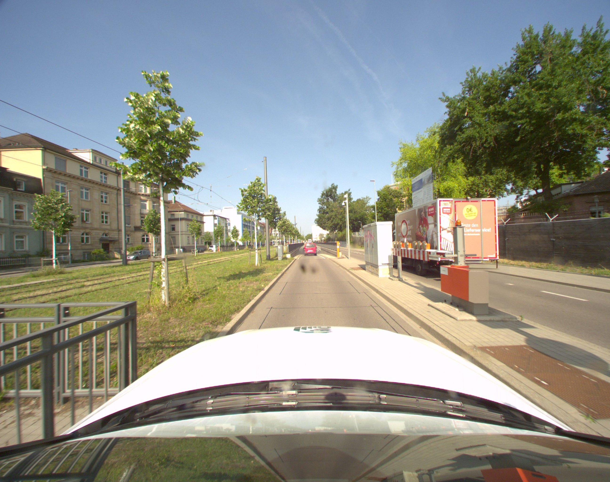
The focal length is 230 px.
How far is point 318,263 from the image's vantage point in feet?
60.6

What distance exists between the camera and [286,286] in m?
8.15

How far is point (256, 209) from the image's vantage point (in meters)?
14.9

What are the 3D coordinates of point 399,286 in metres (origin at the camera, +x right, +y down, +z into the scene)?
(2.79, 1.43, 7.05)

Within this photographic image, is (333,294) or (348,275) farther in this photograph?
(348,275)

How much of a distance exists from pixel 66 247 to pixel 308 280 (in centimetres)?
4525

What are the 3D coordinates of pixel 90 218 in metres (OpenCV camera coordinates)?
(-37.48, -3.61, 39.02)

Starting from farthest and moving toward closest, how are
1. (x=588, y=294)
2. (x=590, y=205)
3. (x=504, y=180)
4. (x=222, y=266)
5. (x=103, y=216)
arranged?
(x=504, y=180), (x=103, y=216), (x=590, y=205), (x=222, y=266), (x=588, y=294)

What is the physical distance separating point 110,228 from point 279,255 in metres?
41.3

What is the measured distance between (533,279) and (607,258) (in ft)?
11.2

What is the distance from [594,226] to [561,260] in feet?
6.38

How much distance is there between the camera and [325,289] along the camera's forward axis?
24.3 feet

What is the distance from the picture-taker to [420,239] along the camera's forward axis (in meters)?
9.50

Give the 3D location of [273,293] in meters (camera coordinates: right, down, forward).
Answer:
(-1.13, 1.68, 7.18)

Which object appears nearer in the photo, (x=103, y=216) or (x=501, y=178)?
(x=103, y=216)

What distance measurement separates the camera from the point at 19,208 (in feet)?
106

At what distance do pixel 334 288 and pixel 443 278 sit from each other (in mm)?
3659

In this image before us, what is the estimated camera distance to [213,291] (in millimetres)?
7106

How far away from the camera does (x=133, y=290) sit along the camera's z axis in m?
8.51

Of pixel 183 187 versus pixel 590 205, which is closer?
pixel 183 187

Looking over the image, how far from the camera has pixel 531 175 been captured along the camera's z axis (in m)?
15.4

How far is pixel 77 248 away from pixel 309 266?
42770 millimetres

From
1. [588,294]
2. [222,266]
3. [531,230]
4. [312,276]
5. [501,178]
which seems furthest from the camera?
[501,178]
